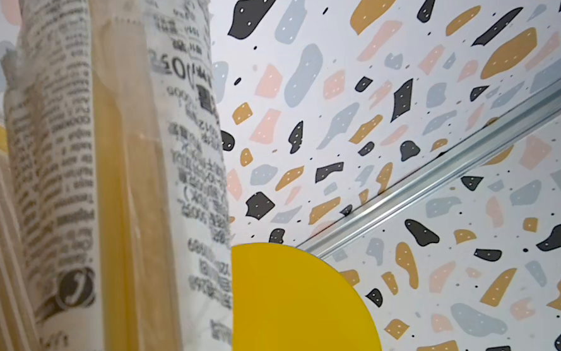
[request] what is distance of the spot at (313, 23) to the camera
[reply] 0.424 m.
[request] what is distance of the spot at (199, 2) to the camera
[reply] 0.111 m.
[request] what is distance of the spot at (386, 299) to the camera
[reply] 0.684 m.
